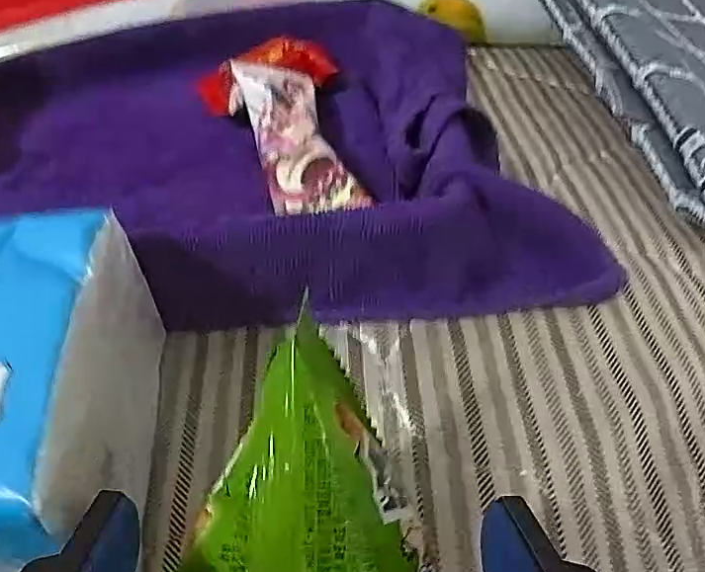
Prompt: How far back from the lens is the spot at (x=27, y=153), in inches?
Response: 10.8 in

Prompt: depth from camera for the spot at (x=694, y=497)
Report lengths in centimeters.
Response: 13.8 cm

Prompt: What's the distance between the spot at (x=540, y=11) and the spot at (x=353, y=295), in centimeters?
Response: 24.9 cm

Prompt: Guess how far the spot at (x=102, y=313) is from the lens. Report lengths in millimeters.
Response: 129 mm

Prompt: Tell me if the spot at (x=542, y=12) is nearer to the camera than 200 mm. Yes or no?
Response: no

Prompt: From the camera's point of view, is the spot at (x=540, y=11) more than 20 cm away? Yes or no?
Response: yes

